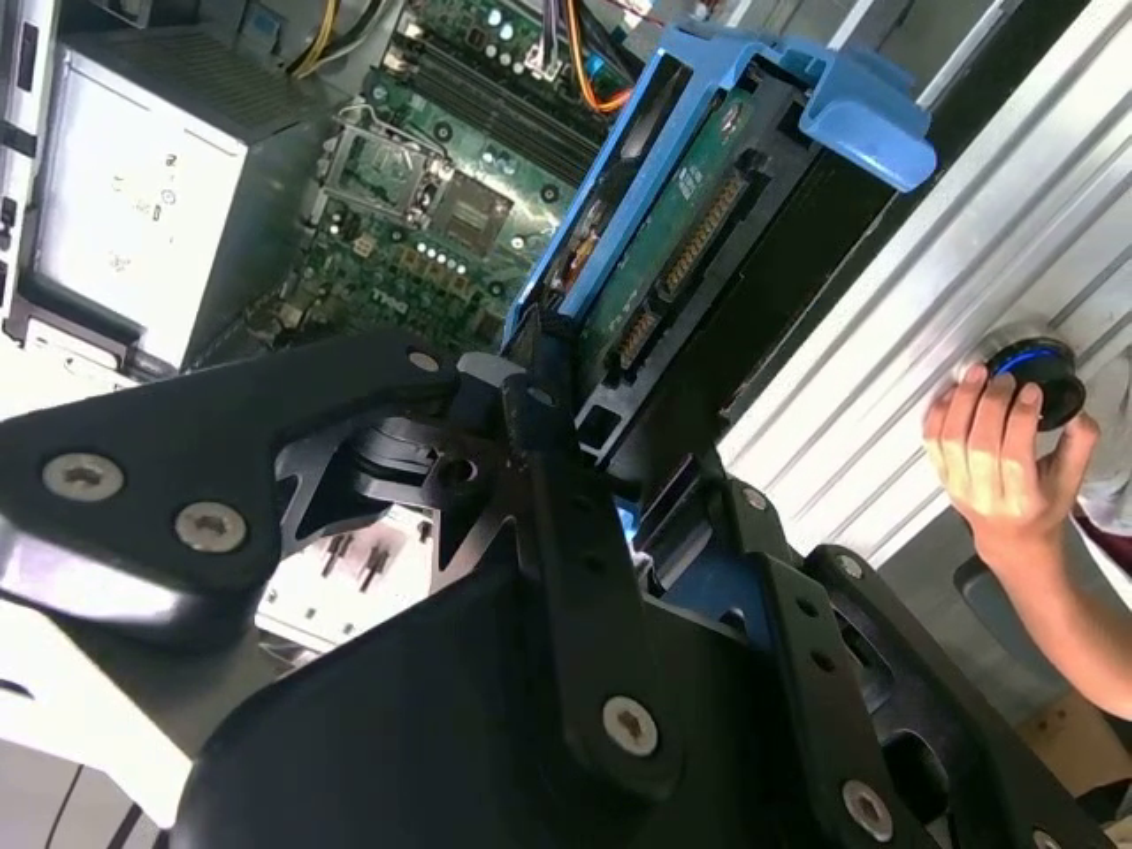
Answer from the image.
The picture puts the square chip at (473, 211) at a depth of 0.45 m.
Measured across, the square chip at (473, 211) comes to 0.04 m.
